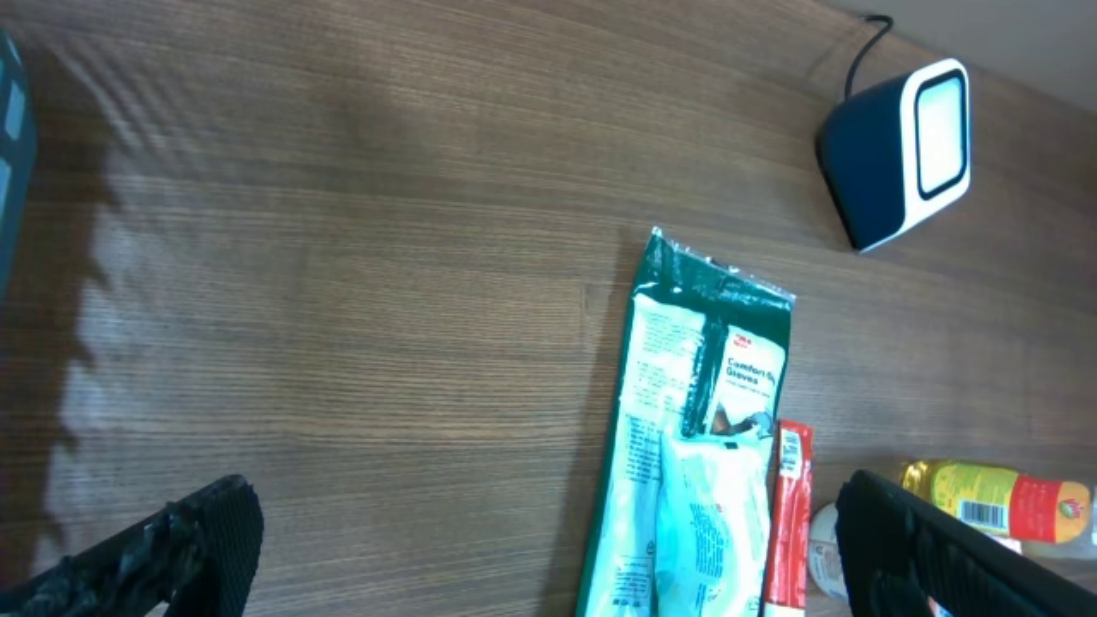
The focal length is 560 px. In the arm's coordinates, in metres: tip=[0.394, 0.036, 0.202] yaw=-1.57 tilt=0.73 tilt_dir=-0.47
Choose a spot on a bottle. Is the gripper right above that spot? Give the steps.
Bottle: pixel (1019, 506)
Going straight down, the gripper lands at: (392, 440)
Offset right in the image ≈ 0.401 m
Offset up in the image ≈ -0.044 m
Image right, in the arm's axes = (cos(yaw), sin(yaw)) = (cos(-1.57), sin(-1.57)) = (0.001, -1.000)
Image up, in the arm's axes = (-sin(yaw), cos(yaw)) = (1.000, 0.001)
Move = offset right * image right + offset up * image up = 0.401 * (0.001, -1.000) + (-0.044) * (1.000, 0.001) = (-0.044, -0.401) m
Goal = tip + move = (0.394, 0.036) + (-0.044, -0.401) = (0.350, -0.365) m
Distance to move = sqrt((-0.044)^2 + (-0.401)^2) = 0.403 m
Lined up (within 0.02 m)? 0.403 >= 0.02, so no
